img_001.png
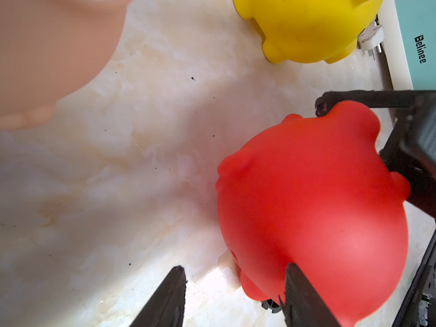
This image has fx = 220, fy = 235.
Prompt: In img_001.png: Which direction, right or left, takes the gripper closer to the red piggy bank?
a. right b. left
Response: a. right

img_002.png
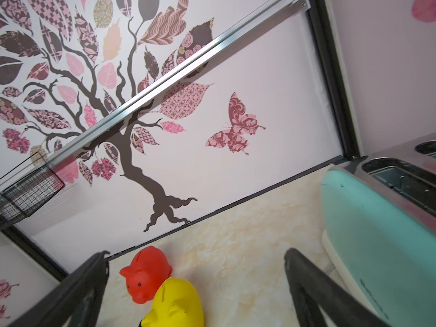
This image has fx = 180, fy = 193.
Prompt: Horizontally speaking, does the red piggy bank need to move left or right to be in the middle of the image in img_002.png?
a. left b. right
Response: b. right

